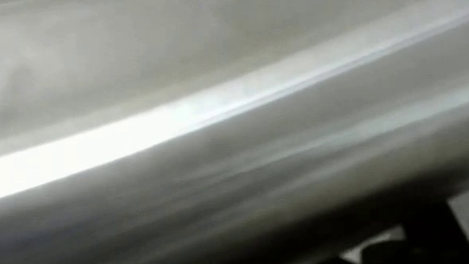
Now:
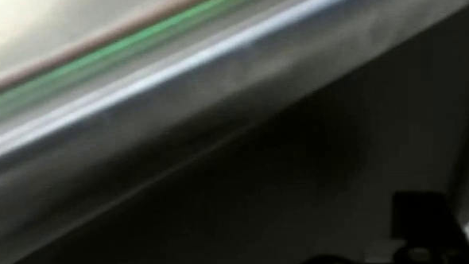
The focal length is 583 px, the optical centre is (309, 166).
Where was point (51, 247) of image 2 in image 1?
moved
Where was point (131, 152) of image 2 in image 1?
moved
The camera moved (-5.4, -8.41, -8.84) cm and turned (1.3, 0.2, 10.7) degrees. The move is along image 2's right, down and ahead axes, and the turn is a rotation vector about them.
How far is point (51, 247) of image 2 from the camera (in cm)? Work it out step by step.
Same point in image 1: it moved, so can't triangulate
Estimated depth ≈ 11.2 cm
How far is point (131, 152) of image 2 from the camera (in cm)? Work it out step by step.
Same point in image 1: it moved, so can't triangulate
Estimated depth ≈ 11.1 cm
